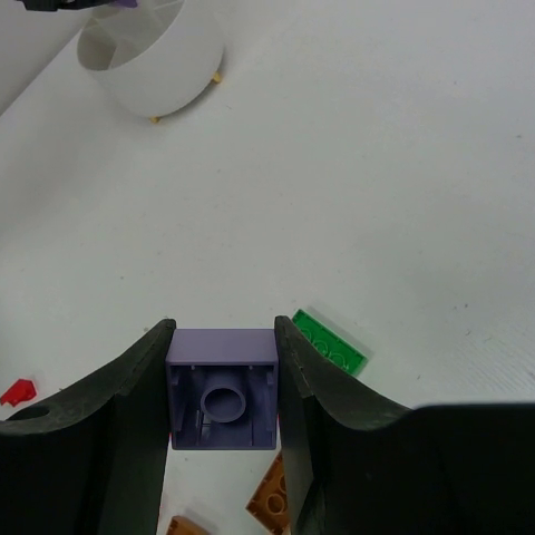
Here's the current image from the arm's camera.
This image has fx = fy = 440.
Operator: At a constant speed, which of the purple brick near column 221, row 370 or the green lego near column 322, row 339 would the camera reach later if heading straight for it?
Robot: the green lego
Operator: If tape were laid horizontally from the left edge of the picture, which would it reach only using more tape, the green lego near column 322, row 339 or the purple brick near column 221, row 370?
Robot: the green lego
Operator: If the purple brick near column 221, row 370 and the green lego near column 322, row 339 were packed into a tray keeping their left-to-right order from the photo, which end would the purple brick near column 221, row 370 go in, left or right?
Robot: left
